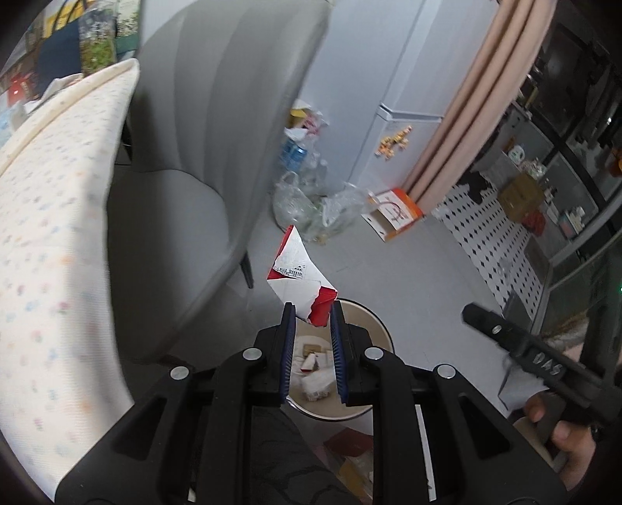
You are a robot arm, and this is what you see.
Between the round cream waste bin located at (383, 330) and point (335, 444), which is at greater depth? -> point (335, 444)
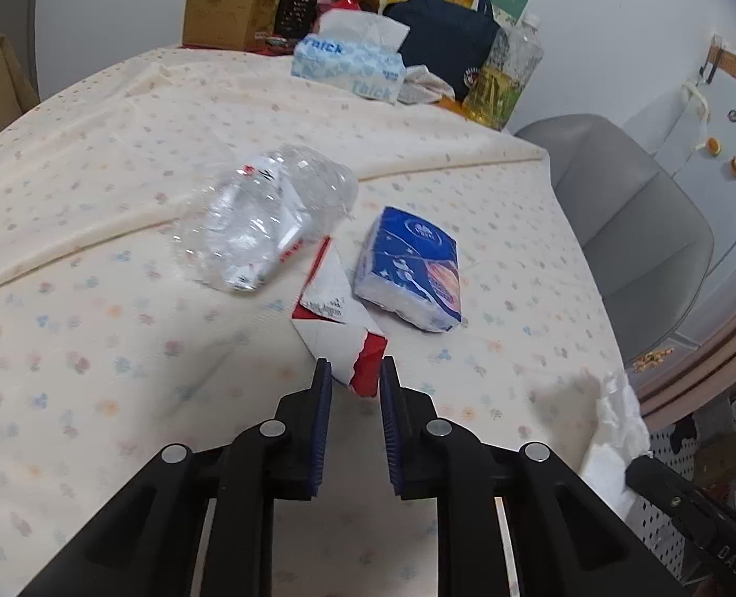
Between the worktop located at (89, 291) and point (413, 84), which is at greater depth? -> point (413, 84)
